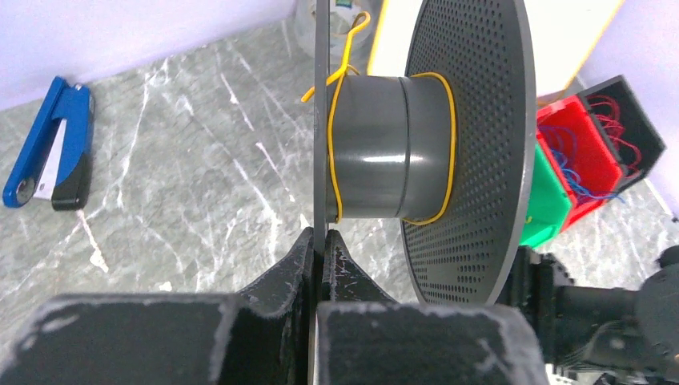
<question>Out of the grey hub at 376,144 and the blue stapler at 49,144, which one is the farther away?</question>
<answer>the blue stapler</answer>
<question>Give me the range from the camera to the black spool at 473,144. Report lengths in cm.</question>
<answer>That's 14.3 centimetres.</answer>
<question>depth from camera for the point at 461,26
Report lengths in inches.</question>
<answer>Somewhere near 6.1 inches.</answer>
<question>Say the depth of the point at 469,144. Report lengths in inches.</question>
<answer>Estimated at 5.7 inches.</answer>
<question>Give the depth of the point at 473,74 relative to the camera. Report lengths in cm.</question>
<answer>The depth is 14.3 centimetres.</answer>
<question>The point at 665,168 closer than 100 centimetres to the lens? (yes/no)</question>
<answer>Yes.</answer>
